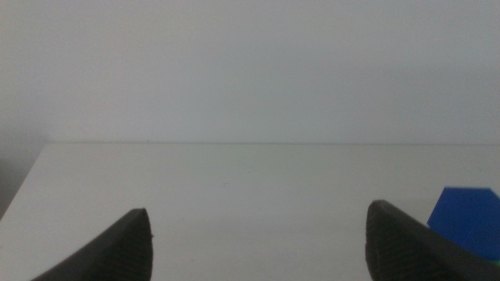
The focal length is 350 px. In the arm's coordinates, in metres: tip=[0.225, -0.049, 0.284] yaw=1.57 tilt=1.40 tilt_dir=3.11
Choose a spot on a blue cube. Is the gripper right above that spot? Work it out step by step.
Blue cube: pixel (467, 221)
Where the gripper would land: below the image
Offset right in the image ≈ 0.218 m
Offset up in the image ≈ 0.158 m
Image right, in the arm's axes = (cos(yaw), sin(yaw)) = (cos(1.57), sin(1.57)) = (0.001, 1.000)
Image up, in the arm's axes = (-sin(yaw), cos(yaw)) = (-1.000, 0.001)
Move = offset right × image right + offset up × image up = 0.218 × (0.001, 1.000) + 0.158 × (-1.000, 0.001) = (-0.158, 0.218) m
Target = tip + move = (0.225, -0.049) + (-0.158, 0.218) = (0.067, 0.169) m
Distance to move = √((-0.158)² + 0.218²) = 0.269 m
Lined up (within 0.02 m)? 0.269 ≥ 0.02, so no
